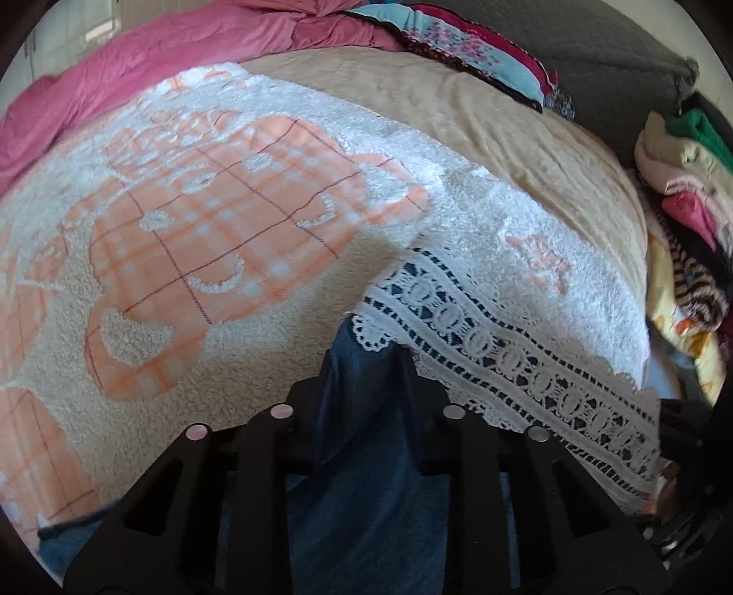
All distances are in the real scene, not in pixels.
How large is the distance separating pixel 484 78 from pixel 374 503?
79.7cm

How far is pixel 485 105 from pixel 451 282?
0.440 metres

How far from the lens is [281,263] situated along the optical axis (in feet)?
0.474

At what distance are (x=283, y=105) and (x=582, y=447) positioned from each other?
1.224 ft

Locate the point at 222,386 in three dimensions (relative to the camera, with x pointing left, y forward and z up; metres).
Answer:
(0.063, 0.106, -0.041)

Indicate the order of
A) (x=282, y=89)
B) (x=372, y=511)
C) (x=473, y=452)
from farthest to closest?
(x=282, y=89)
(x=372, y=511)
(x=473, y=452)

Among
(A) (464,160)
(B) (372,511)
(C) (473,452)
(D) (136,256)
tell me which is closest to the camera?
(C) (473,452)

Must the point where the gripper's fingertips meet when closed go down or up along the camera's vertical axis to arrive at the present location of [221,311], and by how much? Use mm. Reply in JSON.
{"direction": "up", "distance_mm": 25}

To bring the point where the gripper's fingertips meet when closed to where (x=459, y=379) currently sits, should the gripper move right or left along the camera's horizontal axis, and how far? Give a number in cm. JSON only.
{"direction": "right", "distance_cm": 3.9}

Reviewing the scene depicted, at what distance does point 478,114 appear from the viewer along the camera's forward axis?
0.338 metres

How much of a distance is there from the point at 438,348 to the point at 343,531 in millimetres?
85

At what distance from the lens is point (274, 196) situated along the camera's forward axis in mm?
174

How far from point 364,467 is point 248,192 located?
0.581ft

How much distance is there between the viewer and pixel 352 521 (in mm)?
78

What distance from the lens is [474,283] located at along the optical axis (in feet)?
0.416

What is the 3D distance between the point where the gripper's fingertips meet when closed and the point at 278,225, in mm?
96

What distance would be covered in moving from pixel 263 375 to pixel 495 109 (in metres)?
0.516

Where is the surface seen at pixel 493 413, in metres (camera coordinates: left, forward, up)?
(-0.053, 0.102, -0.050)

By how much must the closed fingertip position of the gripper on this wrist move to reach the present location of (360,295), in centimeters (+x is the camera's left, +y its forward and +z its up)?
(0.3, 0.9, 3.4)

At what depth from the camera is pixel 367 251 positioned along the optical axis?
0.509ft

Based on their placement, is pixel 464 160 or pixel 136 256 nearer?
pixel 136 256

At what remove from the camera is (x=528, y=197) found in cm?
21.3

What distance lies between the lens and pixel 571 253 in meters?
0.187

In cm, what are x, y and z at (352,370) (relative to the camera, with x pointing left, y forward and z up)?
(0.6, 10.6, -3.0)

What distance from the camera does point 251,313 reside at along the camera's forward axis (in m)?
0.126

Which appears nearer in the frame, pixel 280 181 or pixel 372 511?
pixel 372 511

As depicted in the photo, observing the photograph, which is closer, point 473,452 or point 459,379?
point 473,452
